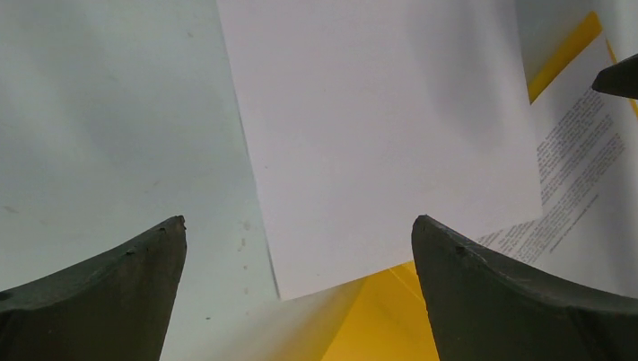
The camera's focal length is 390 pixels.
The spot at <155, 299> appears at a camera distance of 0.116 m.
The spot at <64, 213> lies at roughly 0.197 m from the camera.
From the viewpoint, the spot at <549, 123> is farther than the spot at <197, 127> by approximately 0.098 m.
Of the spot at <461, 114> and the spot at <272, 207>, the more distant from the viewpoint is the spot at <461, 114>.
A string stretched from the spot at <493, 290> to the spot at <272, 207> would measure 0.166 m.
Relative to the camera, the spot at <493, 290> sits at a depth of 0.089 m.
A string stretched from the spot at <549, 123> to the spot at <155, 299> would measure 0.318 m.
